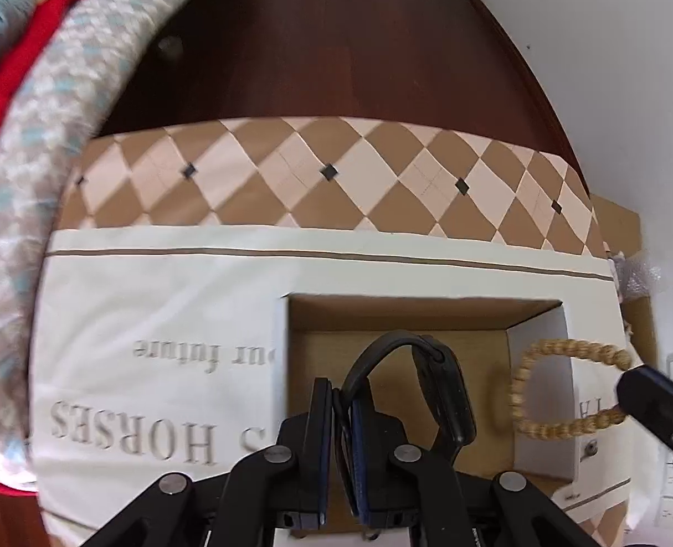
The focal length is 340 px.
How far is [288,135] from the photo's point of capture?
28.6 centimetres

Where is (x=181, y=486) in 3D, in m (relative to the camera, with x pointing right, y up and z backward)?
(-0.034, -0.046, -0.058)

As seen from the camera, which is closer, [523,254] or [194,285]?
[194,285]

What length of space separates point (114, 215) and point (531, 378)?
1.149 ft

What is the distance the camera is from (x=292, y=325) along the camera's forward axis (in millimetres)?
218

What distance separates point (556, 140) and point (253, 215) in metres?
1.194

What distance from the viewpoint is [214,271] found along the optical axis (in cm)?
23.7

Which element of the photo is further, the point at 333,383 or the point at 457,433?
the point at 333,383

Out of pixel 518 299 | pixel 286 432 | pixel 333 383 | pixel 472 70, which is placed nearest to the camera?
pixel 286 432

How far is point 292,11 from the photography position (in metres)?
1.117

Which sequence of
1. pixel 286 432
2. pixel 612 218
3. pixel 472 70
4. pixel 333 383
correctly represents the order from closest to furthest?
1. pixel 286 432
2. pixel 333 383
3. pixel 612 218
4. pixel 472 70

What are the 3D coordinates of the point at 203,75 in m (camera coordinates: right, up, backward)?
(-0.436, 0.664, -0.924)

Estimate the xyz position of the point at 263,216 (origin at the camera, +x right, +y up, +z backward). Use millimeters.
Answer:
(-56, 44, -256)

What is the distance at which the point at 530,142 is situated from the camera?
0.998 meters

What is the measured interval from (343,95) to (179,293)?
910mm

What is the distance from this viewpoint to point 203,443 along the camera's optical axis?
19.5cm

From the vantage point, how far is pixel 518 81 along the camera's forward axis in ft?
3.733

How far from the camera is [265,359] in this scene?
0.220m

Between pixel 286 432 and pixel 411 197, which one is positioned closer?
pixel 286 432

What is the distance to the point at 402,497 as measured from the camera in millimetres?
63

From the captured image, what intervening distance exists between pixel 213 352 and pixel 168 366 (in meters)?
0.036

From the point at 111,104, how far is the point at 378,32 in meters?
1.141

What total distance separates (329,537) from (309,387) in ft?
0.360
